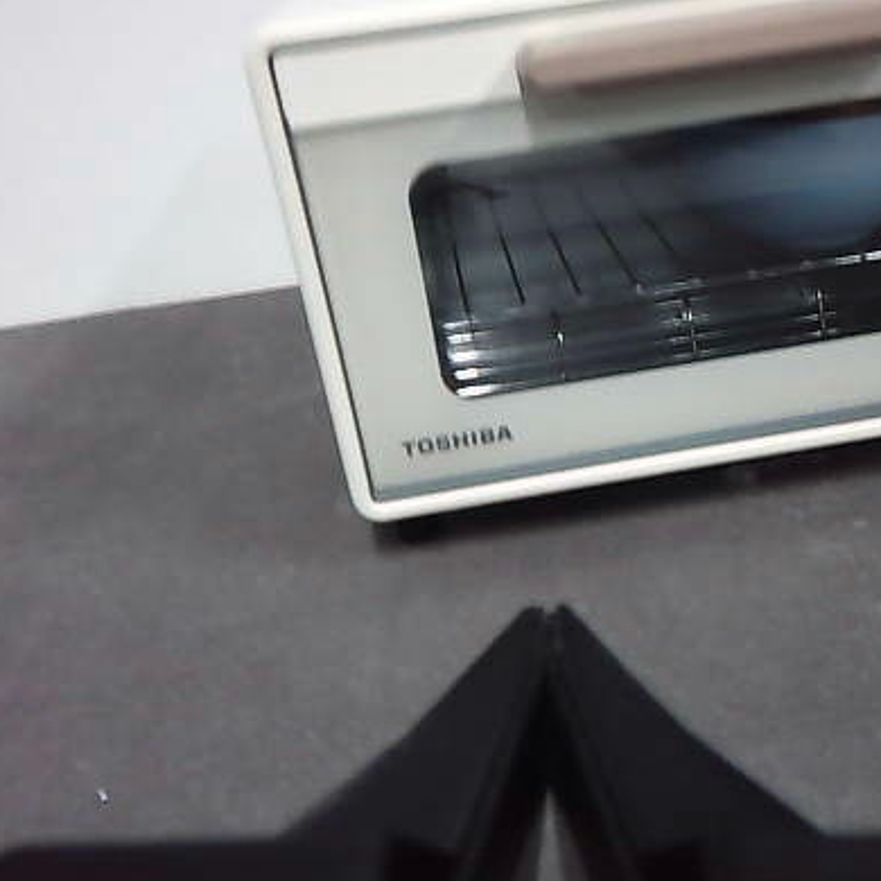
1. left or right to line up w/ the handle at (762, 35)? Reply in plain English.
My answer: right.
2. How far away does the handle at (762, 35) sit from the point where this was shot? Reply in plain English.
Maybe 305 mm.
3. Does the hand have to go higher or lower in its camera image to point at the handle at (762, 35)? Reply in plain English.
Go up to aim at the handle at (762, 35).
